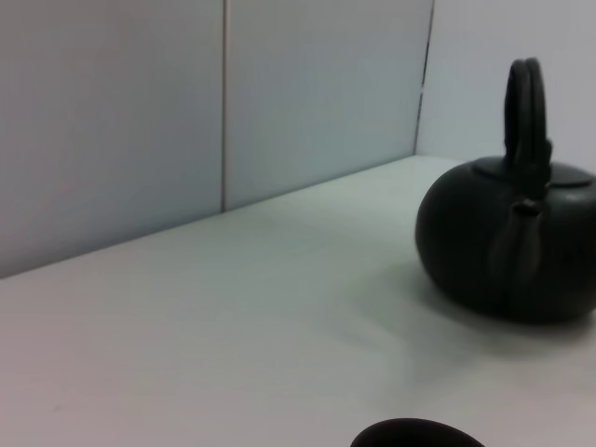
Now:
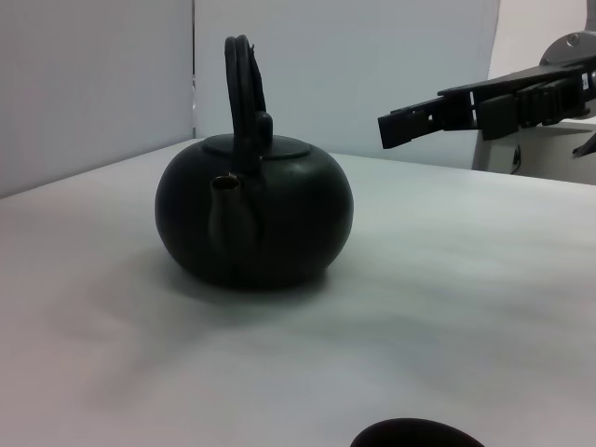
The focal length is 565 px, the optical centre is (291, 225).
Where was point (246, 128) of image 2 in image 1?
[534, 153]
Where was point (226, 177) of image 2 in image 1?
[523, 203]
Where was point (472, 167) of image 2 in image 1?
out of view
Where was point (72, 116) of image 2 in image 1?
[316, 128]
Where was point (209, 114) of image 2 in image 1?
[433, 129]
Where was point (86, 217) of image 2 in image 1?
[330, 224]
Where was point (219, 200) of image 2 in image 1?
[516, 228]
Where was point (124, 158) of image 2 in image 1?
[352, 169]
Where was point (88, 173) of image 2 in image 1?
[323, 181]
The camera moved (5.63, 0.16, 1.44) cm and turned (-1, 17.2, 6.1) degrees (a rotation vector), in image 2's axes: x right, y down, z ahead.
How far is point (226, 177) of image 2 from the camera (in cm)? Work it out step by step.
Same point in image 1: (523, 203)
Lens distortion: small
With the camera's turn undone = (523, 203) rotated by (1, -17.2, -6.1) degrees = (338, 181)
Disparity in x = 338 - 226 = 112 px
Pixels from centre = 338 - 291 = 47 px
Depth = (focal length * move right - pixels from centre * move ahead) / disparity = (565 * 5.63 - 47 * 1.44) / 112 = (3180.95 - 67.68) / 112 = 3113.27 / 112 = 27.8 cm
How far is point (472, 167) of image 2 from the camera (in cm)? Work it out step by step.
Same point in image 1: out of view, so can't triangulate
Depth ~ 74.0 cm
